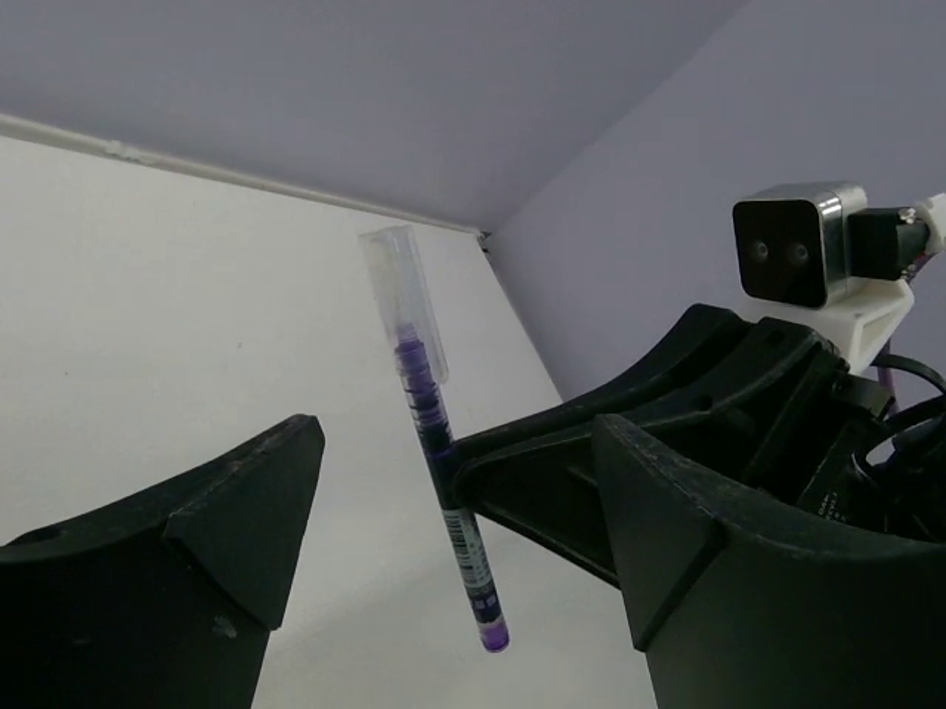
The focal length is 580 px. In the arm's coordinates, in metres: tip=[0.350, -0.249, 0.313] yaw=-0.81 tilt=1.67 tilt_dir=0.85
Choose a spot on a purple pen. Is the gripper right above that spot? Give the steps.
Purple pen: pixel (408, 343)
Spot straight below the gripper: (97, 700)
Gap right in the picture: about -0.016 m, after correcting for the viewing angle (in raw pixels, the point is right of the landing spot)
Gap up in the picture: about 0.019 m
Picture right, in the arm's axes = (cos(yaw), sin(yaw)) = (cos(-0.81), sin(-0.81)) = (0.689, -0.724)
Picture up, in the arm's axes = (-sin(yaw), cos(yaw)) = (0.724, 0.689)
Move = gap right * picture right + gap up * picture up = -0.016 * (0.689, -0.724) + 0.019 * (0.724, 0.689) = (0.003, 0.025) m
New position = tip + move = (0.350, -0.249) + (0.003, 0.025) = (0.353, -0.224) m
Distance to move = sqrt(0.003^2 + 0.025^2) = 0.025 m
Lined up (within 0.02 m)? 0.025 >= 0.02, so no
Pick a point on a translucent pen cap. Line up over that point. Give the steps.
Translucent pen cap: pixel (402, 294)
Spot straight below the gripper: (97, 700)
Gap right in the picture: about -0.023 m, after correcting for the viewing angle (in raw pixels, the point is right of the landing spot)
Gap up in the picture: about 0.029 m
Picture right, in the arm's axes = (cos(yaw), sin(yaw)) = (cos(-0.81), sin(-0.81)) = (0.689, -0.724)
Picture up, in the arm's axes = (-sin(yaw), cos(yaw)) = (0.724, 0.689)
Move = gap right * picture right + gap up * picture up = -0.023 * (0.689, -0.724) + 0.029 * (0.724, 0.689) = (0.005, 0.037) m
New position = tip + move = (0.350, -0.249) + (0.005, 0.037) = (0.355, -0.212) m
Distance to move = sqrt(0.005^2 + 0.037^2) = 0.037 m
Lined up before the move (within 0.02 m)? 0.037 >= 0.02, so no
